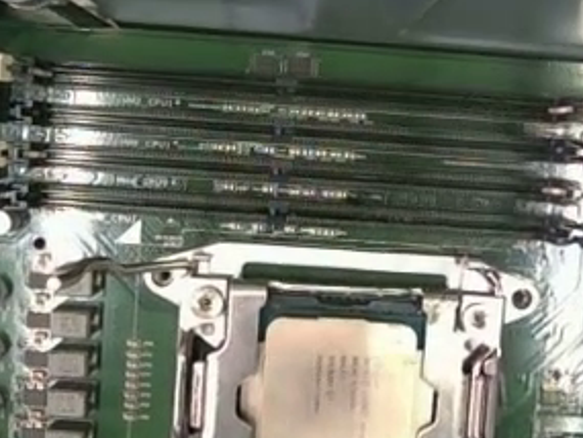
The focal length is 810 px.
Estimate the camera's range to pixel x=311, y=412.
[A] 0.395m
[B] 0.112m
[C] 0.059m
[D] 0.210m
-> D
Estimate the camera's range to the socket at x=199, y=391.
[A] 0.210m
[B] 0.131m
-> A
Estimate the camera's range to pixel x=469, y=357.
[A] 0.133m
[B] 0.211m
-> B
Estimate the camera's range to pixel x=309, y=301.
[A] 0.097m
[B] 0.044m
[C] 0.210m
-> C
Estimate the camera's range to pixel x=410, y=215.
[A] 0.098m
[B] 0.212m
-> B
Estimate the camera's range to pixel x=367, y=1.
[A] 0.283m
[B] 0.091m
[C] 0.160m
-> C
